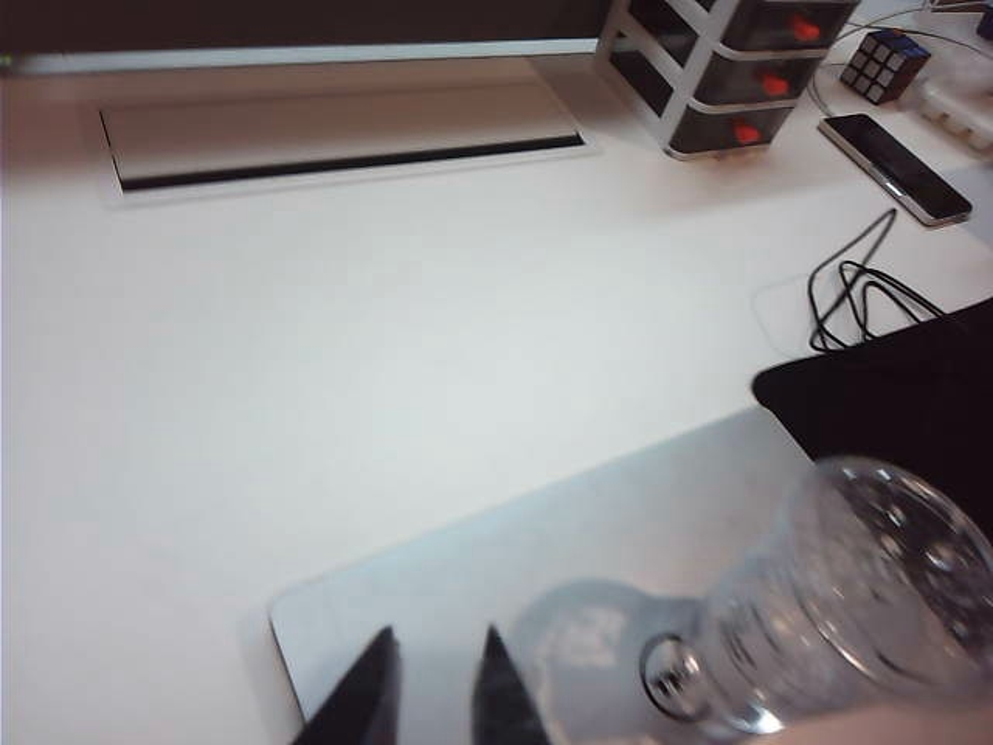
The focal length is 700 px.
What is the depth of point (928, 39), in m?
0.80
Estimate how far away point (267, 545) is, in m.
0.34
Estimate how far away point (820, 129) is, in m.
0.74
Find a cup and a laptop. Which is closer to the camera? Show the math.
Cup: pixel (847, 606), depth ≈ 23.7 cm
Laptop: pixel (621, 528), depth ≈ 37.6 cm
Comparison: 23.7 < 37.6
Closer to the camera: cup
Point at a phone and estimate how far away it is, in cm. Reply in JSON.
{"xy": [899, 148], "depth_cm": 74.0}
